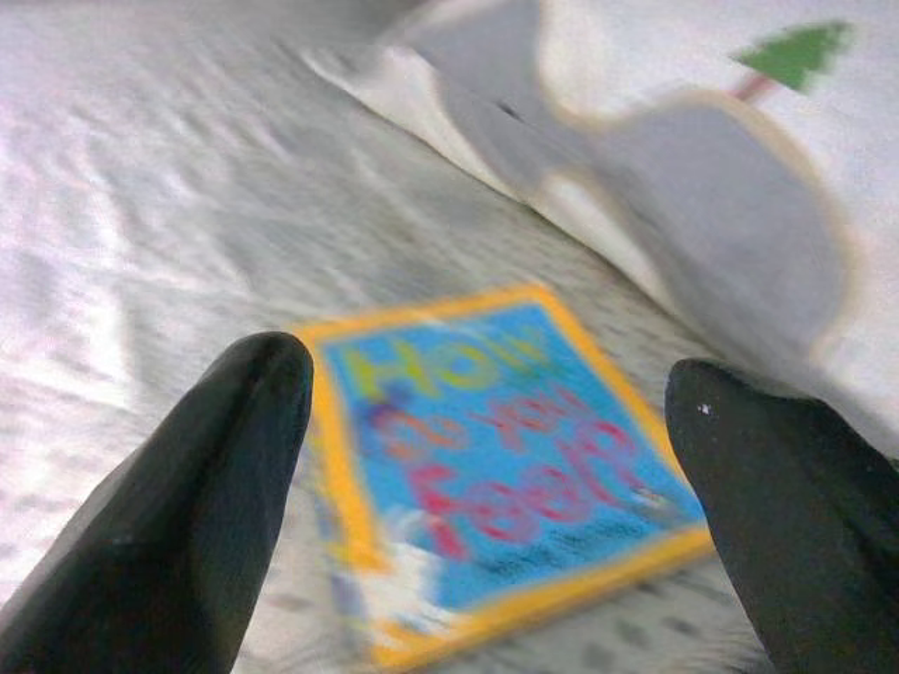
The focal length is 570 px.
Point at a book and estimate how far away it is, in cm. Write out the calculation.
Location: (499, 465)
Edges: (317, 514), (635, 390)
Apparent span = √((635 − 317)² + (514 − 390)²) = 341 px
True span ≈ 16.6 cm
Distance = focal length × true span / apparent span = 570 × 16.6 / 341 = 27.7 cm
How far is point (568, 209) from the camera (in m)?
0.38
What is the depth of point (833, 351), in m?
0.22
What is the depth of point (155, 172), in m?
0.47
